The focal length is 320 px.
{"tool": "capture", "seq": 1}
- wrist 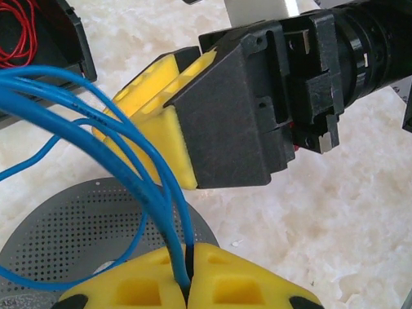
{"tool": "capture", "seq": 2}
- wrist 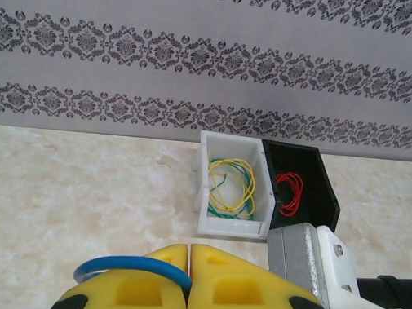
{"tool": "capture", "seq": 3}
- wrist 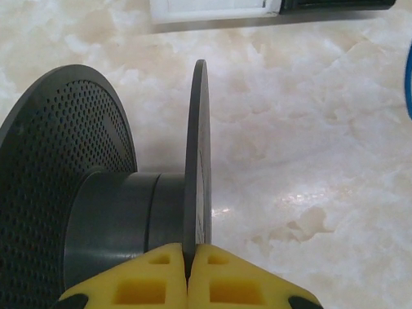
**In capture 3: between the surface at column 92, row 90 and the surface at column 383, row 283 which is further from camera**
the surface at column 383, row 283

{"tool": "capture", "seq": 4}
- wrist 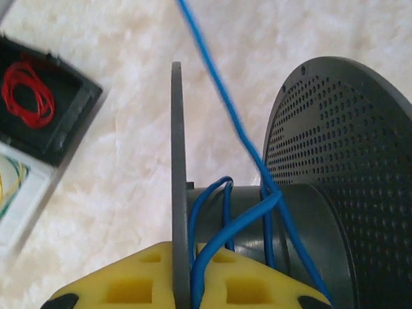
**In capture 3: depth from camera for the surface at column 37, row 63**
28.8 cm

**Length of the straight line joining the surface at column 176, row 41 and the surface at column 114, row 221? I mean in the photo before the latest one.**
22.1 cm

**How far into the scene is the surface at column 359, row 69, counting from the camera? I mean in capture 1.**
16.7 cm

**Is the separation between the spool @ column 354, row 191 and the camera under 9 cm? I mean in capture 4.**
no

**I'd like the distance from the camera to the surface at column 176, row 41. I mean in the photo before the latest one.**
31.4 cm

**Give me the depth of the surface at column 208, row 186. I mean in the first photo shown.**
13.0 cm

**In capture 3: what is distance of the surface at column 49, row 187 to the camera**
12.8 cm

